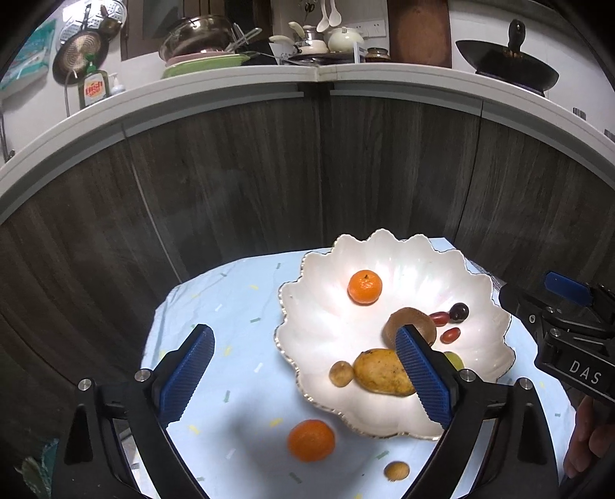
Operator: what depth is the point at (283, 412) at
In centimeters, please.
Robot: 21.4 cm
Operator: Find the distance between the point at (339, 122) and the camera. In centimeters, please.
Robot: 48.6 cm
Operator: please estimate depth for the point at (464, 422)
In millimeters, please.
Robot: 44 mm
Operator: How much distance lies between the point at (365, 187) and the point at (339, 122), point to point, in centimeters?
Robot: 17.0 cm
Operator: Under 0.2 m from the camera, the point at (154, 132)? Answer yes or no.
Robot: no
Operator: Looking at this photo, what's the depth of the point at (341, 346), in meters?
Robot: 0.269 m
